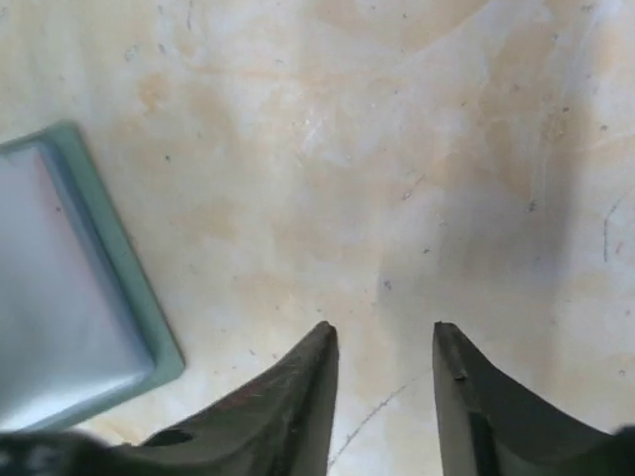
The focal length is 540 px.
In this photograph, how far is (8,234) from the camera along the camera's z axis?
214mm

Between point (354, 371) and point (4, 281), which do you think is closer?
point (354, 371)

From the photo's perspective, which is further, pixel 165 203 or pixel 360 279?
pixel 165 203

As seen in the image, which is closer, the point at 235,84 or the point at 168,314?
the point at 235,84

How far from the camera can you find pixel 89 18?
20.2 cm

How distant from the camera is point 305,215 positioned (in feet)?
0.585

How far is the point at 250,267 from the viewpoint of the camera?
0.193 meters

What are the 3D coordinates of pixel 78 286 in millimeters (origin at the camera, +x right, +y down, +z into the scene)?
(-87, 18, 215)

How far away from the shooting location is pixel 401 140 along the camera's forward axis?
0.157m

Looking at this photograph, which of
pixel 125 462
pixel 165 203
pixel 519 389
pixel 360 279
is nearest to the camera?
pixel 125 462

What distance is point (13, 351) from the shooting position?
21.8 centimetres

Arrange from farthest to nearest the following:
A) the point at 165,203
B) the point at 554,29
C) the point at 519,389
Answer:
the point at 165,203
the point at 554,29
the point at 519,389

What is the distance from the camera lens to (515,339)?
0.502 feet

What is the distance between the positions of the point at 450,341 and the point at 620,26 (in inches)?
3.45

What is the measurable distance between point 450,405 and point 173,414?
0.144 meters

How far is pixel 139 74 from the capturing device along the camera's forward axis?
197 millimetres

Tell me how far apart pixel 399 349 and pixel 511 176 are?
2.59 inches

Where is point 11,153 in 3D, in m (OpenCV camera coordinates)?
(-0.111, -0.031, 0.219)

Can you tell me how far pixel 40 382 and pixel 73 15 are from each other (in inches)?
5.30

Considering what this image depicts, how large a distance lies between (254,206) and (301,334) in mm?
46

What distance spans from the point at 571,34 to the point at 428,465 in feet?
0.458

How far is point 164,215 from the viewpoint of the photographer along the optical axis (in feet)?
0.678

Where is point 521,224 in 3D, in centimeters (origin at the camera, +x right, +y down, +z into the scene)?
(5.7, -0.4, 14.5)
